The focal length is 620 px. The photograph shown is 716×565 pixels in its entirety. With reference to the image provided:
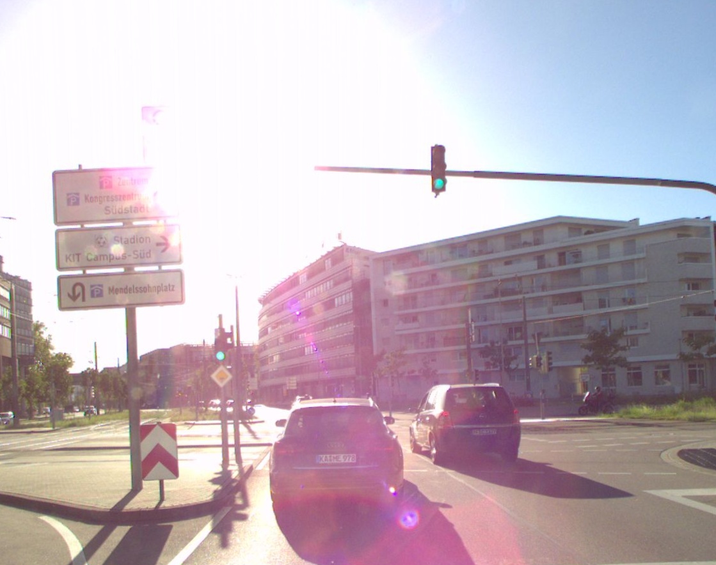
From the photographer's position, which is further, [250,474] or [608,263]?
[608,263]

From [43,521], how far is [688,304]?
2881 inches

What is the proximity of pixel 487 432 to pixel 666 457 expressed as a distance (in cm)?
366

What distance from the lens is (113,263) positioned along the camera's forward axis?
378 inches

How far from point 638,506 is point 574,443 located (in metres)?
8.42

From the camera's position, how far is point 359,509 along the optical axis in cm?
760

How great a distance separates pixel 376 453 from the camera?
24.4 ft

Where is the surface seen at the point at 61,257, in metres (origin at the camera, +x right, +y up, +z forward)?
(-4.64, 0.37, 9.62)

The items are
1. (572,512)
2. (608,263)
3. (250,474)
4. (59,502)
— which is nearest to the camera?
(572,512)

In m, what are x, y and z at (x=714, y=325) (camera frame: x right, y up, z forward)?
(37.78, -4.88, 68.28)

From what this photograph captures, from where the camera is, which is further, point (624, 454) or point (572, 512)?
point (624, 454)

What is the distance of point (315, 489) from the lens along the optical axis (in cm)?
718

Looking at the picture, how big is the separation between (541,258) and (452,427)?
225 feet

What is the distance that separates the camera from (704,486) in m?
8.85

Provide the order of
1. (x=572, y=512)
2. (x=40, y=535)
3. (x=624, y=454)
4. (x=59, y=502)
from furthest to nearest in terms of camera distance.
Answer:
(x=624, y=454) → (x=59, y=502) → (x=572, y=512) → (x=40, y=535)

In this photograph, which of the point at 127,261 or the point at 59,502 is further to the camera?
the point at 127,261

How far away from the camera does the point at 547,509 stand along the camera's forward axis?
291 inches

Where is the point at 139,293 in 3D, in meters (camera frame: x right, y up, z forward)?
(-3.40, -0.18, 9.53)

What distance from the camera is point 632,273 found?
71678 mm

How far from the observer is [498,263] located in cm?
8175

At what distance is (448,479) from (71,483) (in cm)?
653

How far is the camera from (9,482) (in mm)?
11031

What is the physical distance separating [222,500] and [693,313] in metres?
72.3
